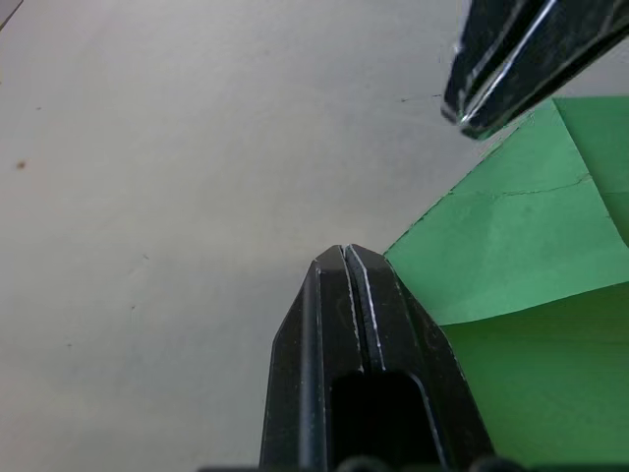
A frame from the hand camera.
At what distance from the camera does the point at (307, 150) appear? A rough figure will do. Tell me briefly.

The camera is separated from the point at (307, 150) by 12 cm.

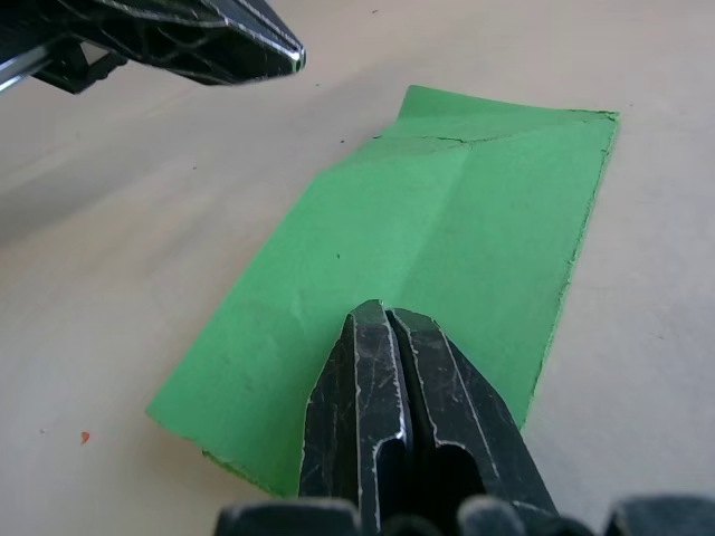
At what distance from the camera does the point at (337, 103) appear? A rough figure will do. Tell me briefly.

The camera is separated from the point at (337, 103) by 19 cm.

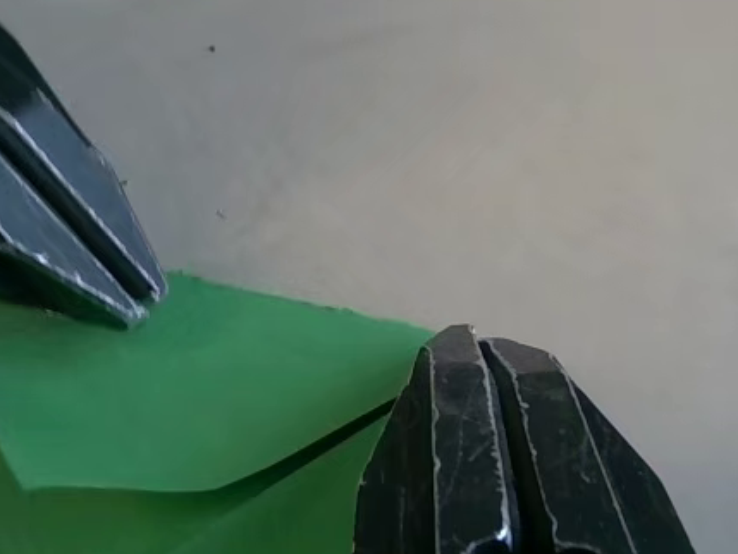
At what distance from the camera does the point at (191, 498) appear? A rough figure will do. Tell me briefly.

The camera is separated from the point at (191, 498) by 9 cm.

